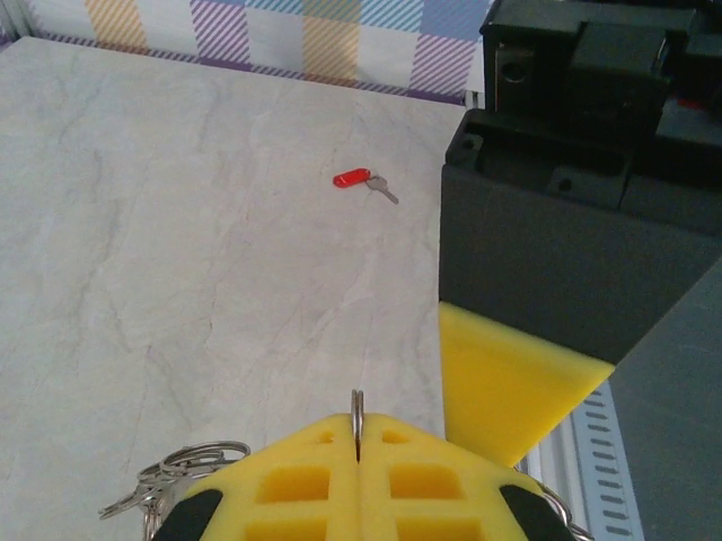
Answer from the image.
Query: Could you check which is nearer to the camera, pixel [320, 92] or pixel [648, 311]?
Result: pixel [648, 311]
Query: Which is closest to the camera between pixel [94, 108] and pixel [561, 355]?
Result: pixel [561, 355]
Query: How far are pixel [53, 295] and pixel [70, 299] from each other? Use centimeters.
Result: 1.6
Query: Please report the distance between the lens and pixel [70, 299]. Use centimeters.
Result: 40.7
Query: Distance, pixel [290, 333] to pixel [561, 355]? Use centimeters.
Result: 33.8
Query: Measure the straight-line distance from pixel [94, 108] to pixel [320, 92]. Use centimeters.
Result: 31.2
